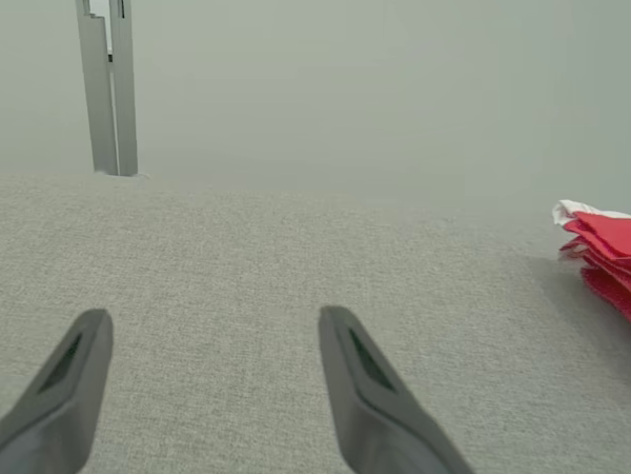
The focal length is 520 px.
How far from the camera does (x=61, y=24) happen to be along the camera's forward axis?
70.8 cm

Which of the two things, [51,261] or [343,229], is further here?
[343,229]

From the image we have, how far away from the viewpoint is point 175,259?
1.101 ft

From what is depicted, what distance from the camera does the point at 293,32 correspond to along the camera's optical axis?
2.442 feet

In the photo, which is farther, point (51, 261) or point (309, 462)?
point (51, 261)

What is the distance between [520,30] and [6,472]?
829mm

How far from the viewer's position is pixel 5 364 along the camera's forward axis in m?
0.23

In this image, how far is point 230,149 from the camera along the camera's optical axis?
0.81 metres

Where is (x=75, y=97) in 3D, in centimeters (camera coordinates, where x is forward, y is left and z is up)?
(75.5, 36.4, 21.7)

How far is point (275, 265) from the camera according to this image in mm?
348

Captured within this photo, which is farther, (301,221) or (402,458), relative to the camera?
(301,221)

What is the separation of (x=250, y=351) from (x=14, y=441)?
207 mm

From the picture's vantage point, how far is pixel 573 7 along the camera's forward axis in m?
0.77

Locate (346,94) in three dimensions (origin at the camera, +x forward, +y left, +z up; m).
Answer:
(0.791, -0.040, 0.202)

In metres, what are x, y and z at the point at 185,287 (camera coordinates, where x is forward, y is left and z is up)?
(0.309, 0.078, -0.030)

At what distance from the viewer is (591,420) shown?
0.28 metres

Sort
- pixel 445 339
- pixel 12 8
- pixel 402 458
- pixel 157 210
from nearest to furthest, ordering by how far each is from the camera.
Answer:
pixel 402 458
pixel 445 339
pixel 157 210
pixel 12 8

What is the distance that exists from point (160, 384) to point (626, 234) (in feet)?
0.96

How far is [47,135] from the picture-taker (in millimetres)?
779

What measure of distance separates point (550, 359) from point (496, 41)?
577 mm

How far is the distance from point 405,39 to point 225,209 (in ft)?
1.49

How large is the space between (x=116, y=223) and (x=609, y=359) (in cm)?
32.0

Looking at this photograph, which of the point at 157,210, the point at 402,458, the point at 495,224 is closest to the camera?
the point at 402,458
